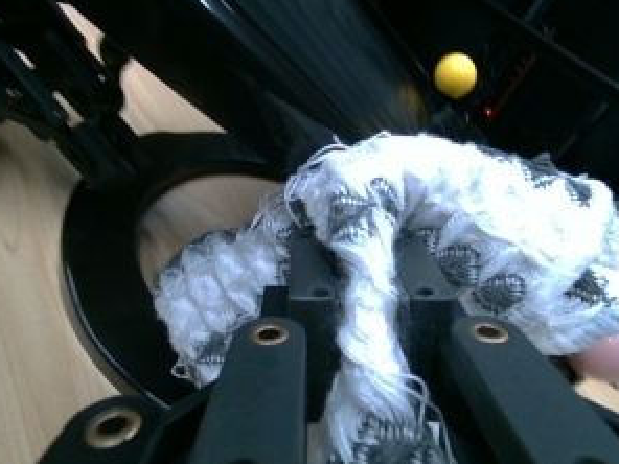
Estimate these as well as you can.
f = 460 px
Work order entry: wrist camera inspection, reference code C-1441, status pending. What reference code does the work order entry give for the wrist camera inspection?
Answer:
The reference code given is C-1441.
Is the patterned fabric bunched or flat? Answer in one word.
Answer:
Bunched
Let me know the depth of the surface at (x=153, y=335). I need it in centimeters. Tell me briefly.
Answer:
23.1 cm from the camera.
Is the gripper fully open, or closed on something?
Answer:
The gripper is closed on something.
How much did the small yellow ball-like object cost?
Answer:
Can't tell from the photo.
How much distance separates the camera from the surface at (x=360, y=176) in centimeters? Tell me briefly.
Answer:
Roughly 9.3 cm.
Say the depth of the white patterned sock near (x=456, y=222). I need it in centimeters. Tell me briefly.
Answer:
Maybe 10.7 cm.
